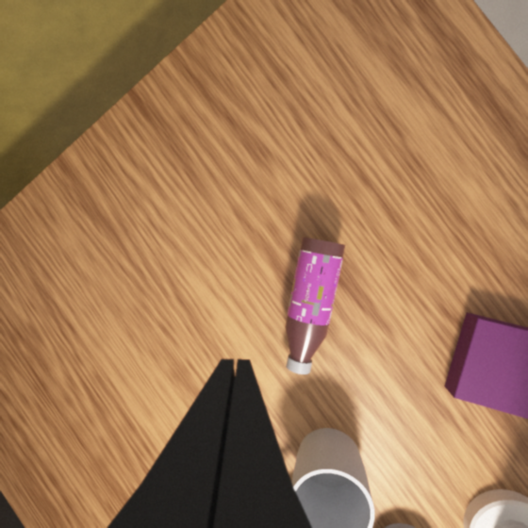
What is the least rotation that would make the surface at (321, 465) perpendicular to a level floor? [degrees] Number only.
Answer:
1
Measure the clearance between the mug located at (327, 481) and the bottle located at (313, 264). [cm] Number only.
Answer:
8.2
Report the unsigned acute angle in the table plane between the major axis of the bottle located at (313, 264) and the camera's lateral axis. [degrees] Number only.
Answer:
79
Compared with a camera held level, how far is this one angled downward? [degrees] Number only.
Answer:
80
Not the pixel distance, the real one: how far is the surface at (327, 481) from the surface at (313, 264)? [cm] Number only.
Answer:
28.6
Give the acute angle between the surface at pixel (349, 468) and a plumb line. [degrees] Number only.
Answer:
0
